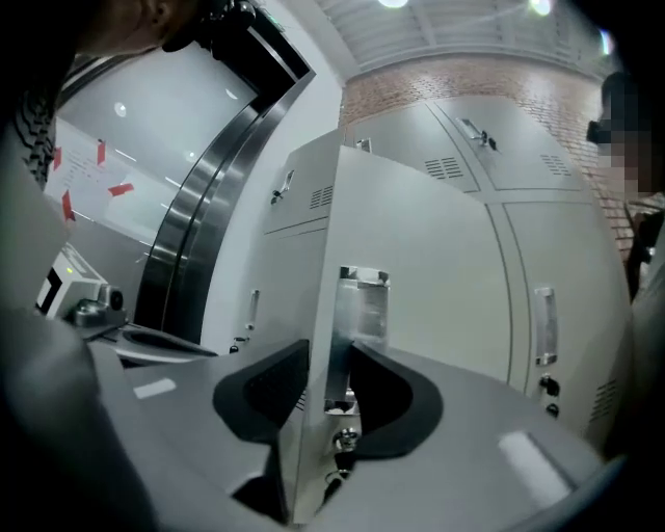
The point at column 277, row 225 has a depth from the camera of 0.442 m.
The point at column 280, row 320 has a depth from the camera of 0.319 m.
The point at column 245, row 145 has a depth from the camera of 0.444 m.
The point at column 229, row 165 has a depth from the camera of 0.402 m.
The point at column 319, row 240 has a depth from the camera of 0.340 m.
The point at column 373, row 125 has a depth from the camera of 0.403 m.
